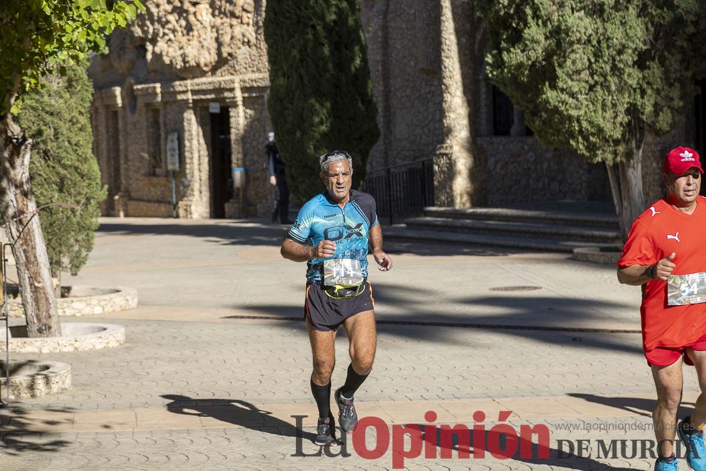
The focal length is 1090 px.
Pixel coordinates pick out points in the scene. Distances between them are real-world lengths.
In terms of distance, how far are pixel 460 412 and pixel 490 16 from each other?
9803 mm

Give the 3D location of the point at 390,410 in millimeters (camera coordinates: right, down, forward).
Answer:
(250, 1169, 7281)

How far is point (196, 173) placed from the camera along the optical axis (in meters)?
30.2

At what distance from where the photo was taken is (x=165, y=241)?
22.7 m

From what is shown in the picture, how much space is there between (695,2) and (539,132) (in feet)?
9.10

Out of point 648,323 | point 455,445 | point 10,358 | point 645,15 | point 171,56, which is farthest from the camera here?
point 171,56

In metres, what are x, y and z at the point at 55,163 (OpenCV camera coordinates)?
(-3.35, -0.80, 12.27)

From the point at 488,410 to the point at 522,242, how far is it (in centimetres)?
1157

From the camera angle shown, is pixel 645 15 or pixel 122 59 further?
pixel 122 59

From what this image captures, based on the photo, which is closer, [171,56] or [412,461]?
[412,461]

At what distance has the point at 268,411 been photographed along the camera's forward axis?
24.1ft

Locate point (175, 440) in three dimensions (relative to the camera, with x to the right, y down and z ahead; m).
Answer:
(-1.08, 1.24, 6.62)

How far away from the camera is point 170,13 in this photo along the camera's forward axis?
29.9 metres

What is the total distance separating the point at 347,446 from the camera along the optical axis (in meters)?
6.42

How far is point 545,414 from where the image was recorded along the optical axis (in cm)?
703

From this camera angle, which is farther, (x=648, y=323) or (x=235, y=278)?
(x=235, y=278)

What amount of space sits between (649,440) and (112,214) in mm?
29617

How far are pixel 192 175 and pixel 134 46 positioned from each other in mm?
4506

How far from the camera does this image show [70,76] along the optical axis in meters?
12.2

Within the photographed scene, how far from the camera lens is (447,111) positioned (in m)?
22.6

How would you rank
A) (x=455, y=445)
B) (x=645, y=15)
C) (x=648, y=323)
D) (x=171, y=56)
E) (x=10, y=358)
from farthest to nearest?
(x=171, y=56) > (x=645, y=15) > (x=10, y=358) > (x=455, y=445) > (x=648, y=323)

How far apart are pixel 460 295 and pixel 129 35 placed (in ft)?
68.5

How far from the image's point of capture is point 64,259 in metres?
12.7
